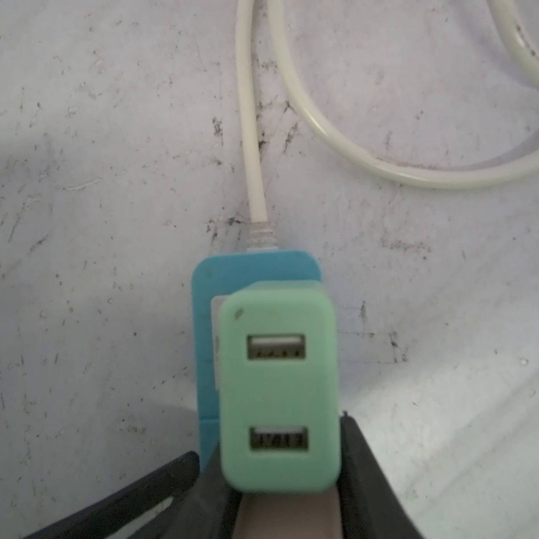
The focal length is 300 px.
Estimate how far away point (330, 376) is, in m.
0.06
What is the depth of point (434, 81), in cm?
13.7
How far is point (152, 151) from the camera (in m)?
0.14
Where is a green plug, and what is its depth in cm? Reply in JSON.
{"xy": [280, 442], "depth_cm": 6.3}
